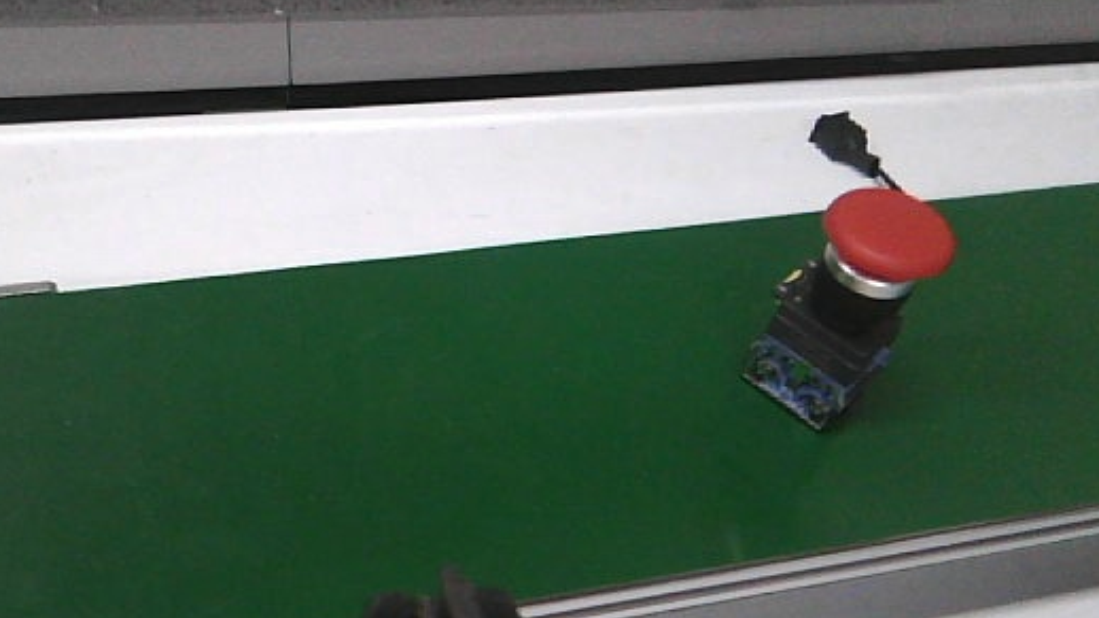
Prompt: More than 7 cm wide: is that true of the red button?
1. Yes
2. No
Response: 2

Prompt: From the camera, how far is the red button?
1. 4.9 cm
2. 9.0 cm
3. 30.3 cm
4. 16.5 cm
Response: 3

